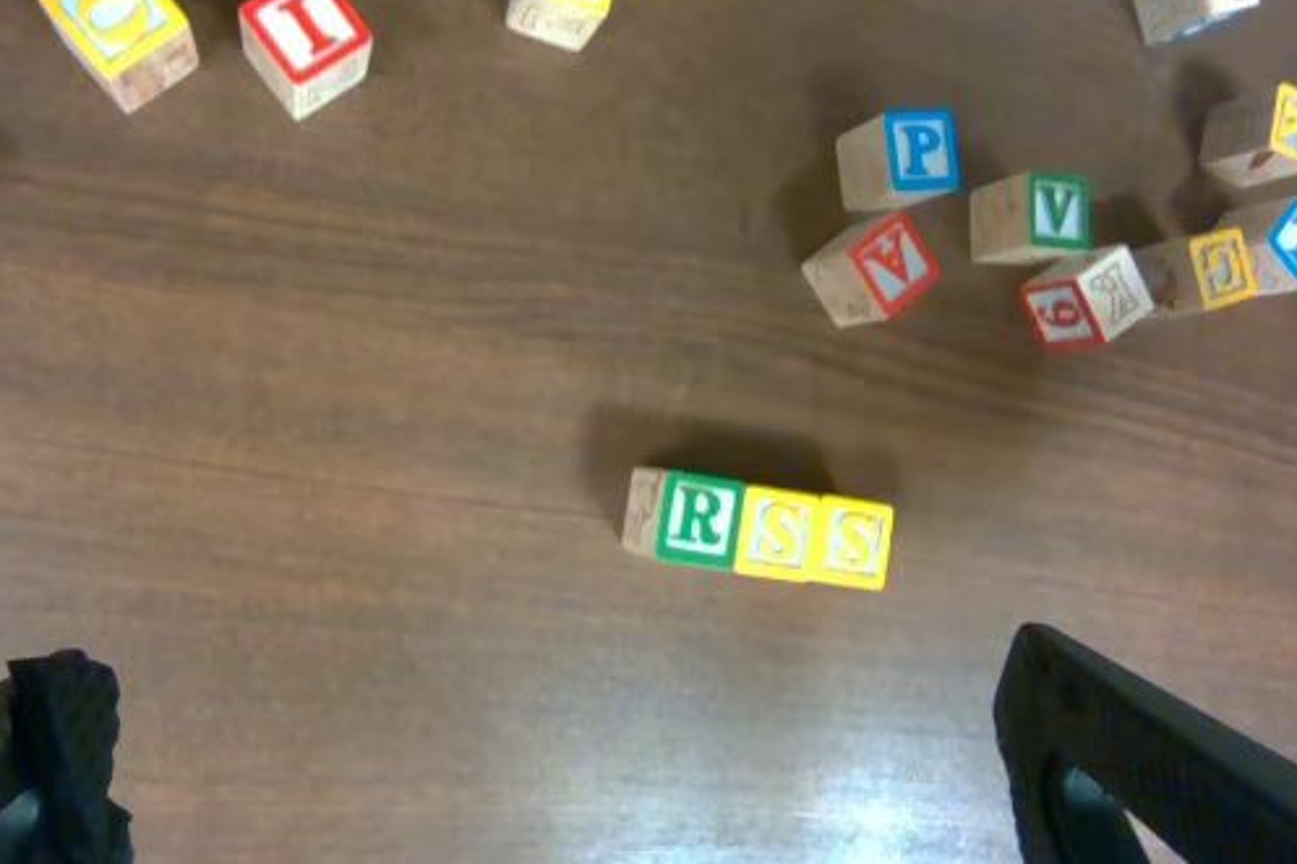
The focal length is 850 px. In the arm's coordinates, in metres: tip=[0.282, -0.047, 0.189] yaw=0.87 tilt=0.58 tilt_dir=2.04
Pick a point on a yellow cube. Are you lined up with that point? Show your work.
Yellow cube: at (852, 539)
Spot straight below the gripper: (376, 534)
Gap right in the image ≈ 0.165 m
Gap up in the image ≈ 0.000 m
Image right, in the arm's axes = (cos(yaw), sin(yaw)) = (cos(0.87), sin(0.87)) = (0.645, 0.764)
Image up, in the arm's axes = (-sin(yaw), cos(yaw)) = (-0.764, 0.645)
Move = gap right × image right + gap up × image up = 0.165 × (0.645, 0.764) + 0.000 × (-0.764, 0.645) = (0.106, 0.126) m
New position = tip + move = (0.282, -0.047) + (0.106, 0.126) = (0.388, 0.079) m
Distance to move = √(0.106² + 0.126²) = 0.165 m
Lined up (within 0.02 m)? 0.165 ≥ 0.02, so no
